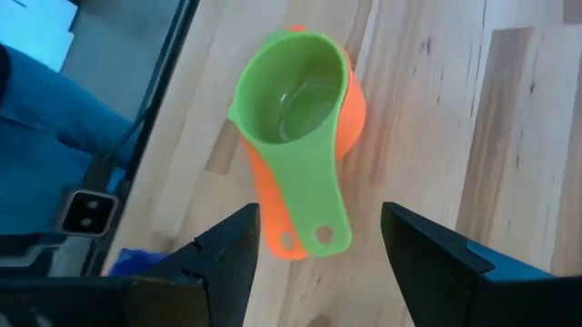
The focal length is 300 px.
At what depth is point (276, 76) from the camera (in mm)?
217

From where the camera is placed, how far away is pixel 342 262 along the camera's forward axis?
0.645 ft

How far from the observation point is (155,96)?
0.35 meters

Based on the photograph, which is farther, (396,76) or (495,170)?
(396,76)

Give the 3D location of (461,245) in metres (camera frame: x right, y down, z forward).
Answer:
(0.040, 0.020, 0.071)

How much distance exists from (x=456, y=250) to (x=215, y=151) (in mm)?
244

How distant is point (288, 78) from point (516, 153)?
6.04 inches

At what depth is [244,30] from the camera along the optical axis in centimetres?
30.7

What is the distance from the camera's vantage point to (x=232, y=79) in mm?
297

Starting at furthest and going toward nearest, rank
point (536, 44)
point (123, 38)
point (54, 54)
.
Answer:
point (54, 54)
point (123, 38)
point (536, 44)

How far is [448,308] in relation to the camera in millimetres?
68

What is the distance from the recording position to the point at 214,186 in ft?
0.89

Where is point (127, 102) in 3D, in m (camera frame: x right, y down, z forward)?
(-1.175, -0.438, 2.039)

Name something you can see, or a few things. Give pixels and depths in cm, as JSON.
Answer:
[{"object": "orange cup", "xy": [352, 109], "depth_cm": 18.0}]

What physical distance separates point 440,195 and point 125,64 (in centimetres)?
256.8

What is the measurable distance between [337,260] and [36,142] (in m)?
0.70

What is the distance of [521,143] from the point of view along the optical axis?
0.17m

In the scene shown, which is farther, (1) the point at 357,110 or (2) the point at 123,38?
(2) the point at 123,38
